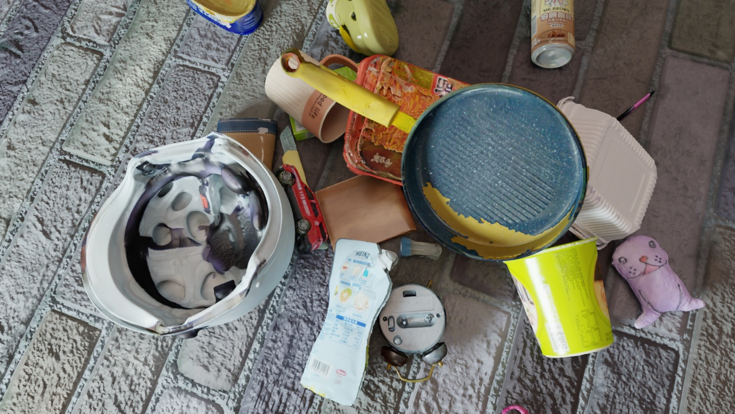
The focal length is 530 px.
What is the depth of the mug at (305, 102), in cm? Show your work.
Edges: (269, 68), (357, 68)
True size ≈ 11.7 cm
Apparent size = 357 − 269 = 88 px
Distance from the camera = focal length × true size ÷ apparent size = 530 × 11.7 ÷ 88 = 70.5 cm
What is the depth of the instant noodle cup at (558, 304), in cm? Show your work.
Edges: (550, 247), (577, 355)
True size ≈ 13.2 cm
Apparent size = √((577 − 550)² + (355 − 247)²) = 111 px
Distance from the camera = focal length × true size ÷ apparent size = 530 × 13.2 ÷ 111 = 63.0 cm
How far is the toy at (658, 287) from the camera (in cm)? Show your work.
Edges: (626, 238), (655, 321)
True size ≈ 10.7 cm
Apparent size = √((655 − 626)² + (321 − 238)²) = 88 px
Distance from the camera = focal length × true size ÷ apparent size = 530 × 10.7 ÷ 88 = 64.4 cm
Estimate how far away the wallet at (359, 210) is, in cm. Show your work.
Edges: (325, 225), (405, 199)
True size ≈ 11.3 cm
Apparent size = √((405 − 325)² + (225 − 199)²) = 84 px
Distance from the camera = focal length × true size ÷ apparent size = 530 × 11.3 ÷ 84 = 71.3 cm
